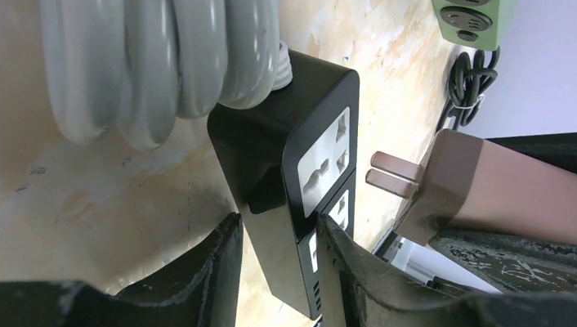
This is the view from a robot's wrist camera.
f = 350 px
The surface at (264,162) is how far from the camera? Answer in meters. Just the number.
0.110
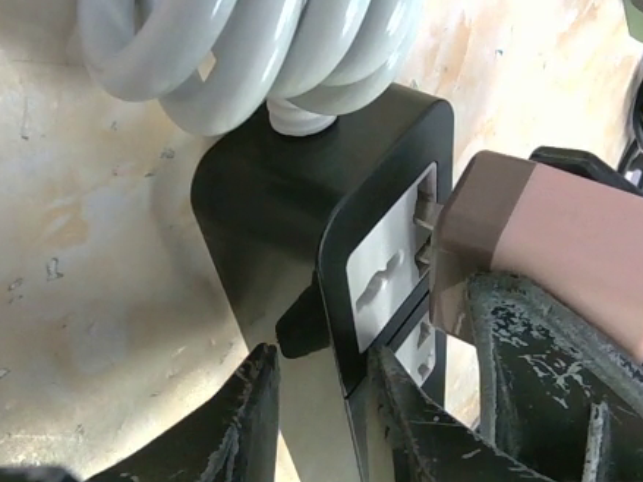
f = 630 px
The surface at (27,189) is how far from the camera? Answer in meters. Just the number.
0.095
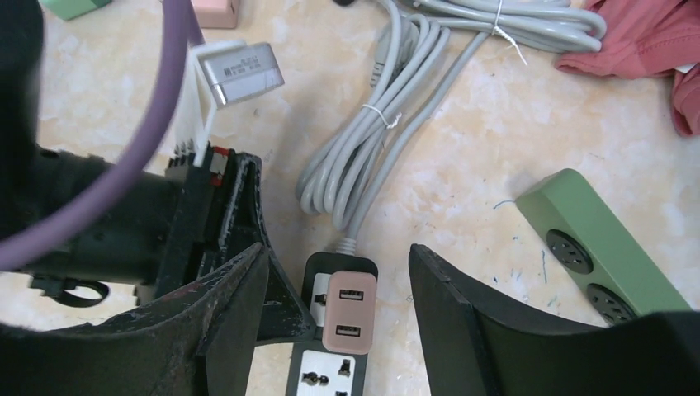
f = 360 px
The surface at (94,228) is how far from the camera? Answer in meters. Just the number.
0.148
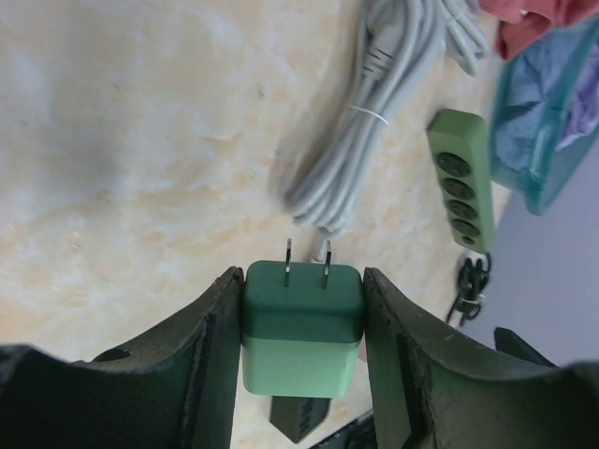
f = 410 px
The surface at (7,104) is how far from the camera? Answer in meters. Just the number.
0.145
